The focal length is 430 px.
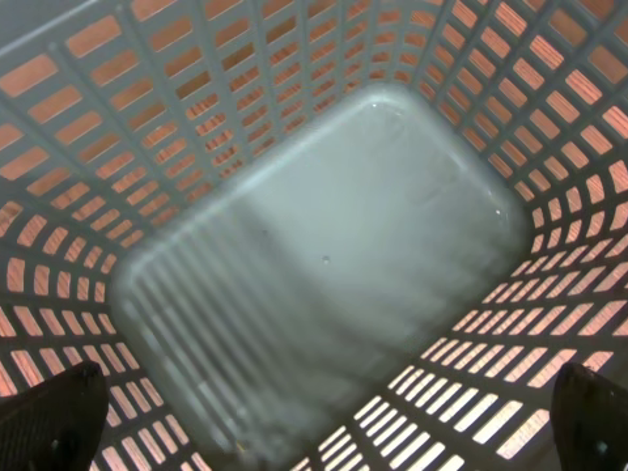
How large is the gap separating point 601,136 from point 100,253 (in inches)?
15.31

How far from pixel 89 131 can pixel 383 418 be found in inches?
10.53

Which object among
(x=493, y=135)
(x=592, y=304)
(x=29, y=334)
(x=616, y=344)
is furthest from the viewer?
(x=493, y=135)

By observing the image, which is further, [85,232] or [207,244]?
[207,244]

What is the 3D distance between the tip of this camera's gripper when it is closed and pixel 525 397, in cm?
14.4

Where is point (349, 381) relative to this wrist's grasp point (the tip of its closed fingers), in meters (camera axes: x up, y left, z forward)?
(-0.092, -0.030, 0.269)

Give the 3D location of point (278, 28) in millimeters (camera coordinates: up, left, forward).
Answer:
(141, 24, 288)

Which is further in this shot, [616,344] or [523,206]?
[523,206]

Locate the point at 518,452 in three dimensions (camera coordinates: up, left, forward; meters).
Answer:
(-0.084, -0.080, 0.162)

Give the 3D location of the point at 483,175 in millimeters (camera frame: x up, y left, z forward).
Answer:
(58, -165, 410)

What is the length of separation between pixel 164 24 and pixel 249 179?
18.9 centimetres

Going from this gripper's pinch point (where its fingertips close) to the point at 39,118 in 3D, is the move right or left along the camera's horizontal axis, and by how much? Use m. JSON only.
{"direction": "left", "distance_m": 0.147}

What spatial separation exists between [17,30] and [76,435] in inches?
7.50

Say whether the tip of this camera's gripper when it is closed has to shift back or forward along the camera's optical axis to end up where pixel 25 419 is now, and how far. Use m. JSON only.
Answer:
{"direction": "back", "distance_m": 0.029}

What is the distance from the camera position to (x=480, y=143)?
1.303 feet

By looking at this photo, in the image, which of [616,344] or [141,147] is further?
[141,147]

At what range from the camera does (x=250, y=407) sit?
1.176 ft

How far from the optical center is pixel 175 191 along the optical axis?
1.181 ft

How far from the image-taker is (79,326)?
319mm

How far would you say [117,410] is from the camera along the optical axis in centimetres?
8.9

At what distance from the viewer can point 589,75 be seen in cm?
27.2

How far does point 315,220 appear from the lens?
40.2 cm

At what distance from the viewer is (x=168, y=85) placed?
265 mm

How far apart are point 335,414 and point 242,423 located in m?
0.078

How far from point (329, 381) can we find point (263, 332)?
2.77 inches

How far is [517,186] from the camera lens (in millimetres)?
389

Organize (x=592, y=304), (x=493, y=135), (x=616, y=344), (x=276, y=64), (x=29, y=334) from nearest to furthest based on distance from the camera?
(x=616, y=344)
(x=592, y=304)
(x=29, y=334)
(x=276, y=64)
(x=493, y=135)
